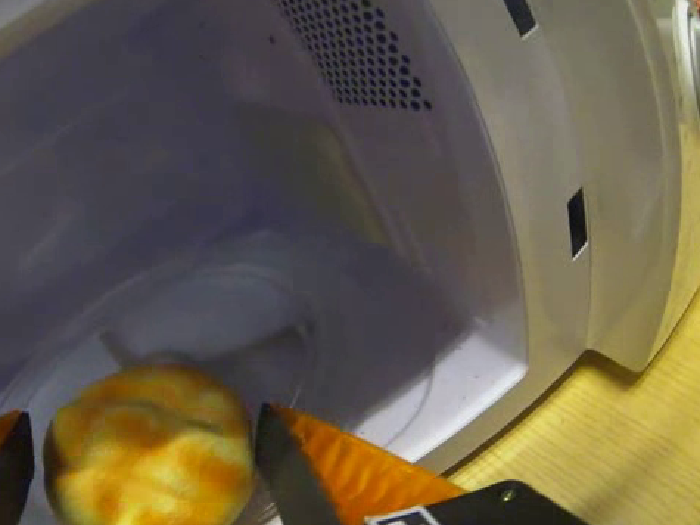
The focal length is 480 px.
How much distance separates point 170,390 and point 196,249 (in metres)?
0.15

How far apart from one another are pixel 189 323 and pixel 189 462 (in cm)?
11.3

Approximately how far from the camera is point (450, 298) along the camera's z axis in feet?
0.57

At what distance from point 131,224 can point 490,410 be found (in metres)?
0.22

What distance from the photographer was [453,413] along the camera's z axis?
5.88 inches

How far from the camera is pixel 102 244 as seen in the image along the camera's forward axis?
0.844ft

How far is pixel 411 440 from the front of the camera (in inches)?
5.78

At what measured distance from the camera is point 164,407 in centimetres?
13.5

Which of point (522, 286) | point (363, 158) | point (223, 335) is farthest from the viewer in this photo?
point (223, 335)

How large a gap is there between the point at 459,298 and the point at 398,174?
55 millimetres

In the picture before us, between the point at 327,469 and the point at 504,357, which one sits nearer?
the point at 327,469

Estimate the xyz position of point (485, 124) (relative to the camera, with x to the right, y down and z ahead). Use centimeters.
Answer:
(3.3, -3.3, 10.2)

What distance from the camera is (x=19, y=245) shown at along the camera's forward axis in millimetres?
234

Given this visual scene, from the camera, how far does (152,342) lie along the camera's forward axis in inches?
8.62

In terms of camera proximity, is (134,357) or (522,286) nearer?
(522,286)

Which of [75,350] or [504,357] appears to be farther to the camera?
[75,350]

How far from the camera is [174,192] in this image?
0.26m

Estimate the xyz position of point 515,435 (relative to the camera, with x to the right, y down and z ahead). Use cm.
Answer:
(7.5, 7.8, 17.9)

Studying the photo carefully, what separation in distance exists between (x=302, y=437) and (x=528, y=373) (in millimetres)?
85

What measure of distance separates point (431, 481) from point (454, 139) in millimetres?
92

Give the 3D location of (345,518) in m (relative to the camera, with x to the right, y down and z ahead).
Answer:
(0.005, 0.061, 0.090)

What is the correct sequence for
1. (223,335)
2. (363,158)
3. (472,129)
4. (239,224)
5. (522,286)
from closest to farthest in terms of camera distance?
(472,129), (522,286), (363,158), (223,335), (239,224)

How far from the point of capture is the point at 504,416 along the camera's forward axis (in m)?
0.17
